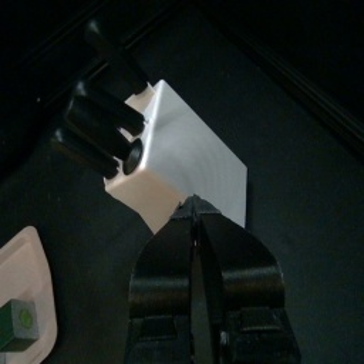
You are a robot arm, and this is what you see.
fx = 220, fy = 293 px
the spot at (x=26, y=310) camera range - 27.3 cm
the white knife block @ (x=178, y=144) camera range - 18.1 cm
the plate @ (x=26, y=277) camera range - 31.0 cm
the spot at (x=240, y=235) camera range - 9.2 cm
